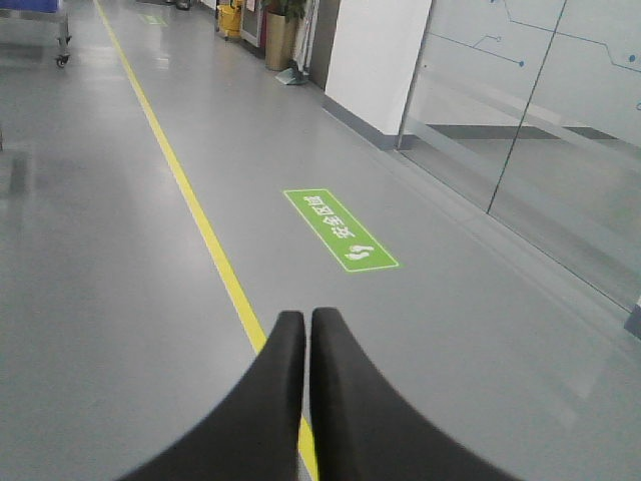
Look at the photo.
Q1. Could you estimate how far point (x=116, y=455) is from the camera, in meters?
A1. 1.135 m.

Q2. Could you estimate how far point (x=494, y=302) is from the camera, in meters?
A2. 1.957 m.

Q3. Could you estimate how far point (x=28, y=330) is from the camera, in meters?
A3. 1.428 m.

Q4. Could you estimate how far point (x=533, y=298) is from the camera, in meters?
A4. 2.031 m.

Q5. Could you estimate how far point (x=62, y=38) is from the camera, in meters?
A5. 3.827 m.

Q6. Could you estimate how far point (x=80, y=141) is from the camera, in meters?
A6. 2.656 m.

